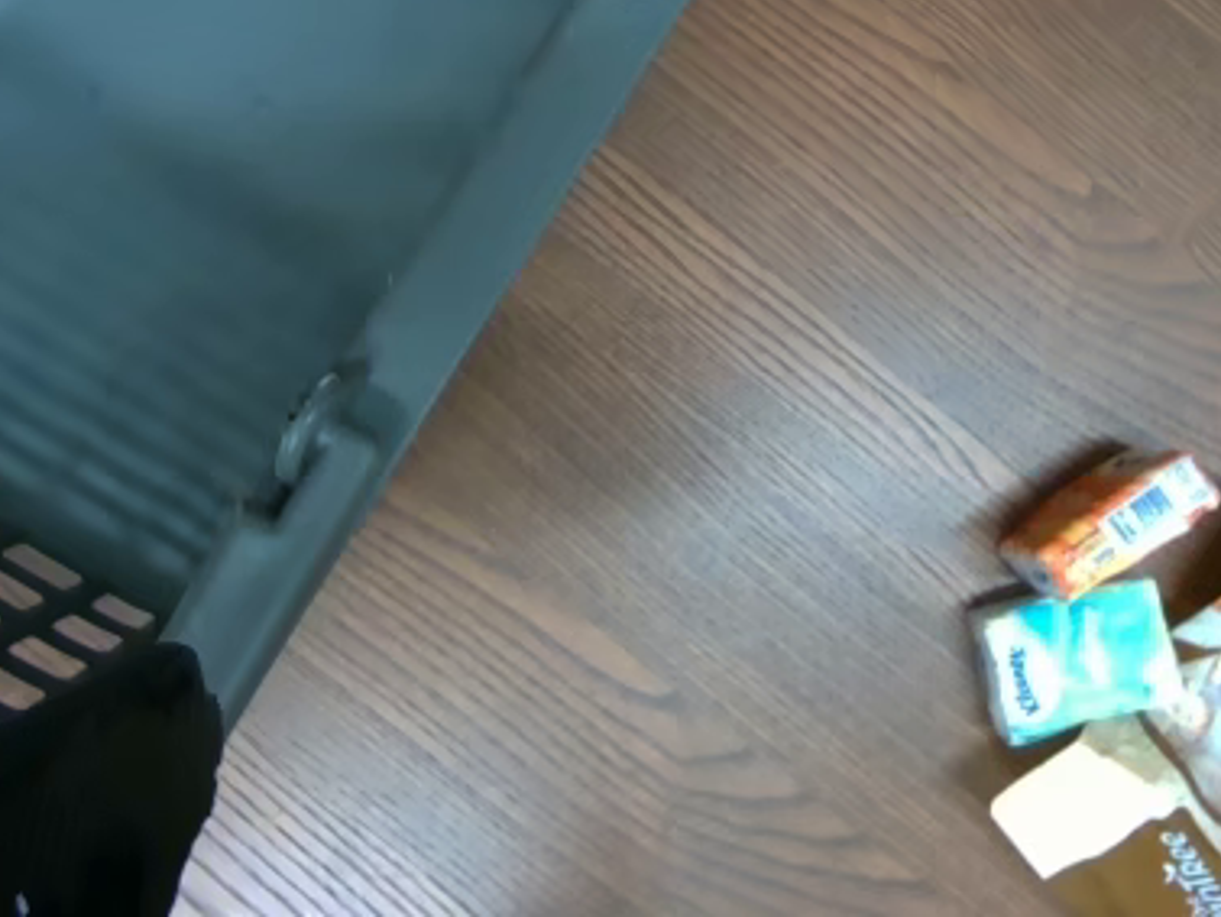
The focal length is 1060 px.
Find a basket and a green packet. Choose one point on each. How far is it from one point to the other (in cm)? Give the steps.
Basket: at (179, 24), depth ≈ 40.8 cm
Green packet: at (1076, 656), depth ≈ 42.5 cm
Offset across the image ≈ 43.5 cm
Depth offset = 42.5 − 40.8 = 1.7 cm
Distance = √(offset across the image² + depth offset²) = √(43.5² + 1.7²) = 43.5 cm
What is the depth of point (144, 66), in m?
0.41
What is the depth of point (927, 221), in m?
0.46
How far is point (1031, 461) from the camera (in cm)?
45.7
